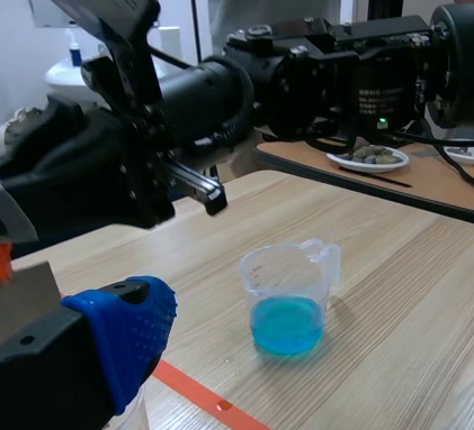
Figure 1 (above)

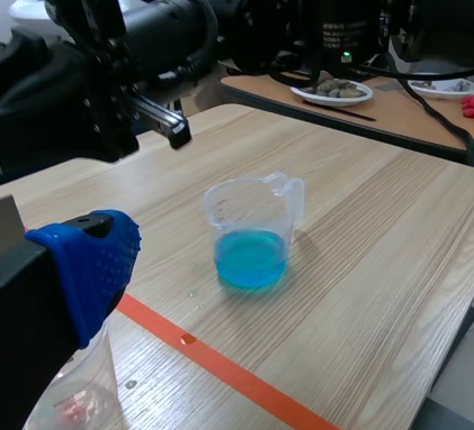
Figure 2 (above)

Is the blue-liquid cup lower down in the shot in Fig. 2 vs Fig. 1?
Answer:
no
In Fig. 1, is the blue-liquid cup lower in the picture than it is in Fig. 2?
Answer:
yes
